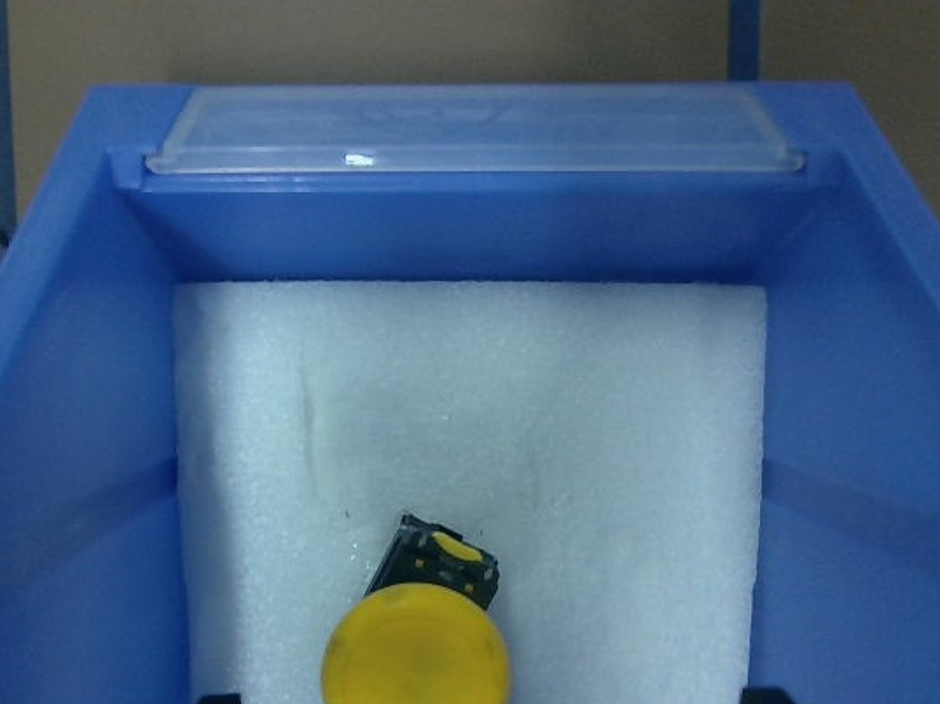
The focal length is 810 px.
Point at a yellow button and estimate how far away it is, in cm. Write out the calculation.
Location: (414, 676)
Edges: (322, 676), (509, 676)
Span in the image = 509 - 322 = 187 px
Physical span: about 3.8 cm
Distance = focal length * physical span / span in the image = 810 * 3.8 / 187 = 16.5 cm
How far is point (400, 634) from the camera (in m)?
0.16
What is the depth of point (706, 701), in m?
0.25
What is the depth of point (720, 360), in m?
0.24
